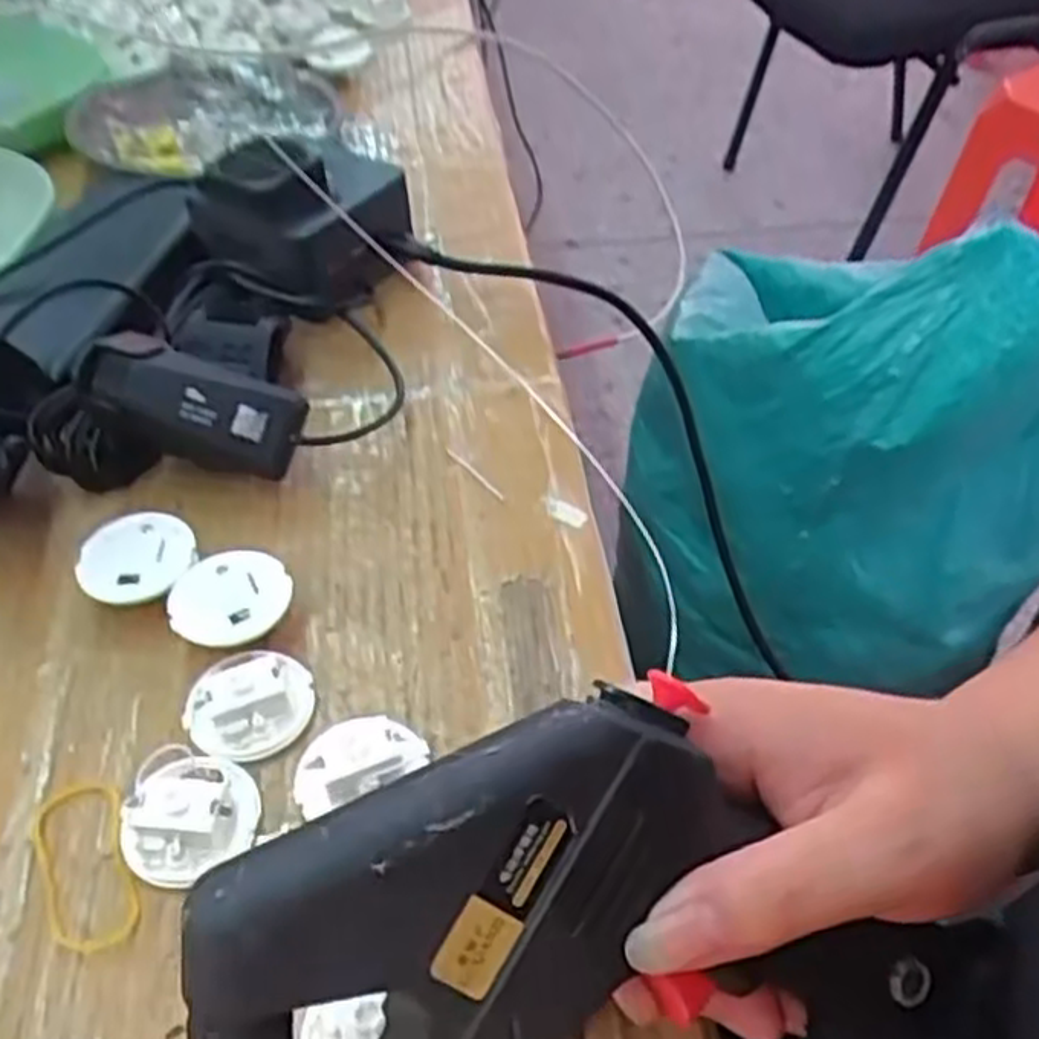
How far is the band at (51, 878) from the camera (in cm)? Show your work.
Edges: (69, 785), (102, 952)
Real span ≈ 4.8 cm
Span in pixels = √((102 − 69)² + (952 − 785)²) = 170 px
Focal length ≈ 1020 px
Distance from the camera = focal length × real span / span in pixels = 1020 × 4.8 / 170 = 28.8 cm
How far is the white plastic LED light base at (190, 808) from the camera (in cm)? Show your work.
Edges: (182, 744), (182, 890)
Real span ≈ 4.2 cm
Span in pixels = 890 − 744 = 146 px
Distance from the camera = focal length × real span / span in pixels = 1020 × 4.2 / 146 = 29.3 cm
